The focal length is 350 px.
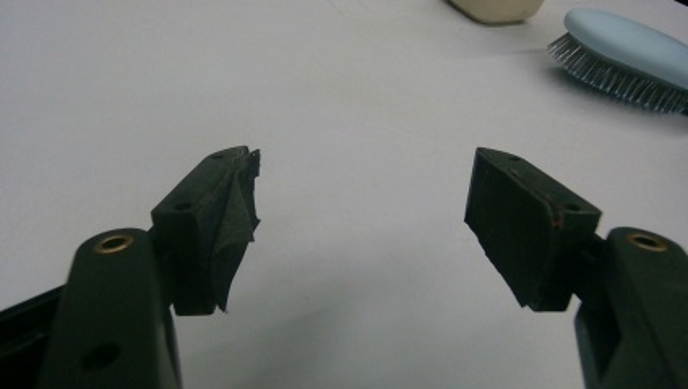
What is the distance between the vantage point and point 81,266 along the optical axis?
6.4 centimetres

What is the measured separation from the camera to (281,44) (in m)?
0.254

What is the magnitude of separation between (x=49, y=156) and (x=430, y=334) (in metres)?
0.180

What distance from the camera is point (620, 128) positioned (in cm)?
25.2

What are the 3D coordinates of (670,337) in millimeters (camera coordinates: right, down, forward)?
(47, 20, 50)

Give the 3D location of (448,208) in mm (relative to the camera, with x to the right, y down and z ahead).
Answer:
(51, 7, 174)

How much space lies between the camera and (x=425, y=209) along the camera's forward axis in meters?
0.171

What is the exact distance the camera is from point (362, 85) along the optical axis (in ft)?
0.772

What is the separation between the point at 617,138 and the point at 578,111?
0.107 ft

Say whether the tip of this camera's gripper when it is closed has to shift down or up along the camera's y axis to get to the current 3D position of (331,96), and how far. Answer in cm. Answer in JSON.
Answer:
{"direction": "up", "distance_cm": 5.7}

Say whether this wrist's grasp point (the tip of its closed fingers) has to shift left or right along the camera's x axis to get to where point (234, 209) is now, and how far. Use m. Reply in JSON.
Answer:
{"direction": "left", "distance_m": 0.033}

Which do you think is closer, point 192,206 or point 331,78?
point 192,206

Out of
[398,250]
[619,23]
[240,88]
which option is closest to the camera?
[398,250]

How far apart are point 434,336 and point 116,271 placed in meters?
0.107

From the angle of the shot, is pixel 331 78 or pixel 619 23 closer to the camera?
pixel 331 78

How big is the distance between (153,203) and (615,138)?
288 millimetres

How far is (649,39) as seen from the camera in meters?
0.267

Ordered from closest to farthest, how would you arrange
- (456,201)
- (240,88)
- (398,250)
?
1. (398,250)
2. (456,201)
3. (240,88)

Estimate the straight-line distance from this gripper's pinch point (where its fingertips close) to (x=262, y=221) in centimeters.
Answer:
6.2

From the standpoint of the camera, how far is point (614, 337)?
2.46 inches

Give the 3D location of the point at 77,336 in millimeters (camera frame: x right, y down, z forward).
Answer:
(-39, 21, 52)

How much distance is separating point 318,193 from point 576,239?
11.1cm

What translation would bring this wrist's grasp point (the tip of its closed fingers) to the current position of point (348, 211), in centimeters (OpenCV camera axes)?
(-0.3, 1.2, 5.5)

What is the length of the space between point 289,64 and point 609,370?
0.753 ft

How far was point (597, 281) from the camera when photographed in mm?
70

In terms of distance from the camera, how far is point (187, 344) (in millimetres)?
115

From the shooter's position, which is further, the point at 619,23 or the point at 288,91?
the point at 619,23
